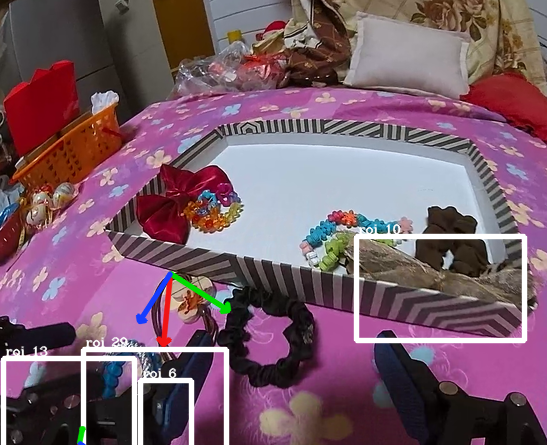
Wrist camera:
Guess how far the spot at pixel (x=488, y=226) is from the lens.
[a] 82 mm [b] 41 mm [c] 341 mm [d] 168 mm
d
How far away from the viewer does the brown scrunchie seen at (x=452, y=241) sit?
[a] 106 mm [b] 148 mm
b
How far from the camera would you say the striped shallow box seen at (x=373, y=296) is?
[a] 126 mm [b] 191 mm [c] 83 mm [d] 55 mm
a
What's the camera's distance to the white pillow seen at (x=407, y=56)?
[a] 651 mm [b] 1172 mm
a
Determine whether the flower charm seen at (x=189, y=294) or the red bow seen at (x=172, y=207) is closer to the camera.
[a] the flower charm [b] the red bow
a
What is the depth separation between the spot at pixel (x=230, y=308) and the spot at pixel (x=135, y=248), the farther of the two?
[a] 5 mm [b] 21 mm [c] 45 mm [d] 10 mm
c
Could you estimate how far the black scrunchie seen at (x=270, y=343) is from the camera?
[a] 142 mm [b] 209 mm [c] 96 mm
a
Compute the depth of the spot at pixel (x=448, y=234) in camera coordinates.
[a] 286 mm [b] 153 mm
b
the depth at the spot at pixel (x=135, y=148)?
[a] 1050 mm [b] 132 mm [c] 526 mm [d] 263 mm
c
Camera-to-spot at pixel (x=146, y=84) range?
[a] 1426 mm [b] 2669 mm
a
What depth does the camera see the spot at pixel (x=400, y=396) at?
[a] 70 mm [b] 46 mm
a
